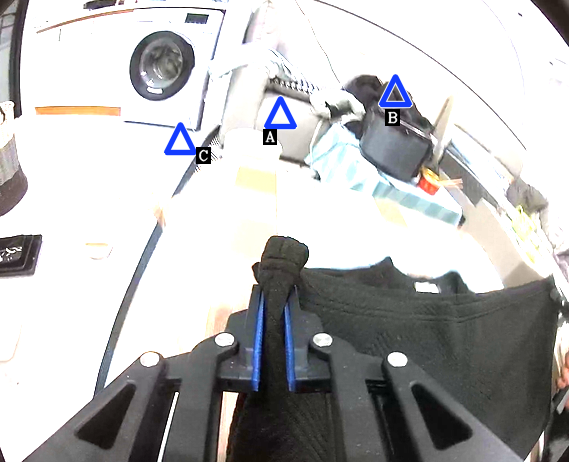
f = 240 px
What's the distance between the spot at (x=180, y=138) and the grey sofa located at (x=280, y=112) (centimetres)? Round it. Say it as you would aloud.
sixty-four centimetres
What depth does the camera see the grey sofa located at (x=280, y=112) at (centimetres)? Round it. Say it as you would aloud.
one hundred seventeen centimetres
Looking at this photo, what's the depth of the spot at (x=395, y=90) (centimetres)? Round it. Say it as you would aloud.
one hundred forty-three centimetres
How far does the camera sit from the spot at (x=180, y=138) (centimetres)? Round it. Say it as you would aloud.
one hundred thirty-three centimetres
